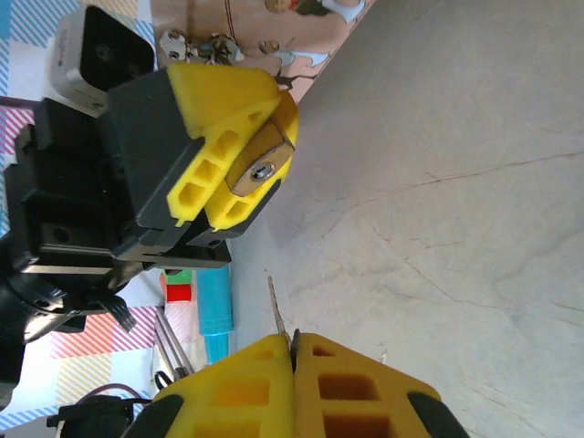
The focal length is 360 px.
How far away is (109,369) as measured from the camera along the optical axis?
67.4 centimetres

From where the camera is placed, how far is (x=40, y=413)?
0.619m

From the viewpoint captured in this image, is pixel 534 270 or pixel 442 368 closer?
pixel 534 270

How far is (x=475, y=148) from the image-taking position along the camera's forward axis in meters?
0.140

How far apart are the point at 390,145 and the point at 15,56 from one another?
2.092ft

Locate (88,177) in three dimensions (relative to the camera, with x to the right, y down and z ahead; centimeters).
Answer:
(-7.9, -1.7, 14.2)

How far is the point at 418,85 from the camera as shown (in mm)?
167

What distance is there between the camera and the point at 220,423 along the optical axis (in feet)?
0.192

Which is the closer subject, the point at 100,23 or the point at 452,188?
the point at 452,188

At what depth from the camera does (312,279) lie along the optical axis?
235 mm

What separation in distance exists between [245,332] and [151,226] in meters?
0.216

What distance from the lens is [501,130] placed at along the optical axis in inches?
5.20

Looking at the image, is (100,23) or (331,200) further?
(331,200)

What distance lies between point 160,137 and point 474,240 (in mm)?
124

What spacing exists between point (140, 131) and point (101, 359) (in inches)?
26.74

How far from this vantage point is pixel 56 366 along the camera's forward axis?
0.628 meters

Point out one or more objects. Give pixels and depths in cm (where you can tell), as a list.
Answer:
- key [275,306]
- padlock [262,170]: 13.9 cm

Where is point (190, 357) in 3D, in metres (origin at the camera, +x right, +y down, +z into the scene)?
(-0.130, 0.182, 0.475)
